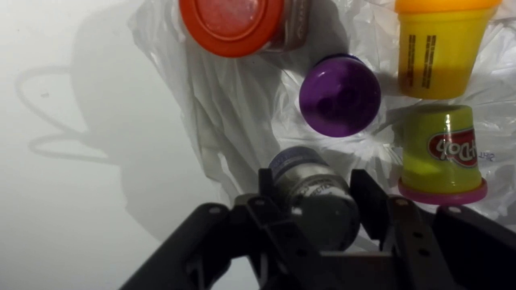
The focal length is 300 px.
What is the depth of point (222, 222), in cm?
11.2
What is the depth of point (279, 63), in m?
0.225
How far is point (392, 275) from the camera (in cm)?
8.7
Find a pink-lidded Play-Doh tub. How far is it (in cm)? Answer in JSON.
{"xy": [443, 155], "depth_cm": 18.3}
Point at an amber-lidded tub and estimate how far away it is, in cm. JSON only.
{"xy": [443, 52], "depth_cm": 15.9}
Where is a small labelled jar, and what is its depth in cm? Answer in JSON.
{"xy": [317, 197], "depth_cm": 13.6}
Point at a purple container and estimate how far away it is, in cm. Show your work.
Location: (340, 97)
Endpoints: (310, 126), (368, 68)
Apparent size = √((368 − 310)² + (126 − 68)²) = 82 px
Actual size ≈ 4.5 cm
Depth = focal length × actual size ÷ apparent size = 300 × 4.5 ÷ 82 = 16.5 cm
